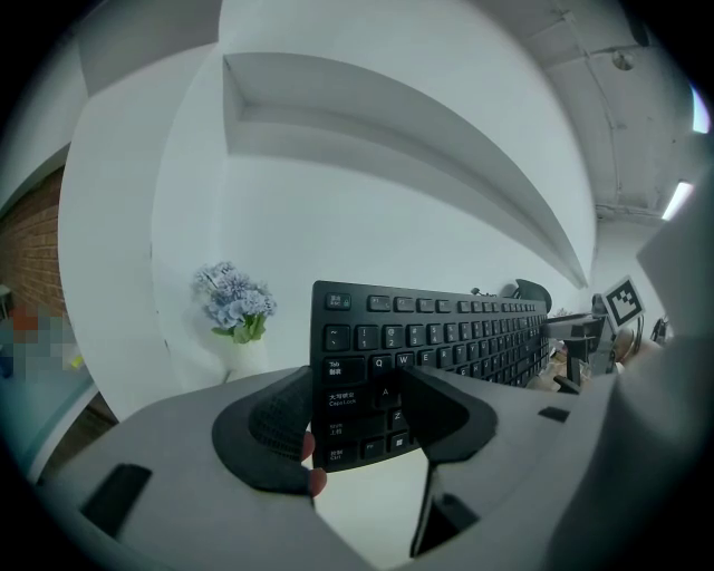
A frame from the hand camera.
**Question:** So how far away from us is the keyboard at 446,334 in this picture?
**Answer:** 11.3 cm

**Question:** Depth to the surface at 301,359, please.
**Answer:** 44.2 cm

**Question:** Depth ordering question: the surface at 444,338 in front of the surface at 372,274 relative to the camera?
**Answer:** yes

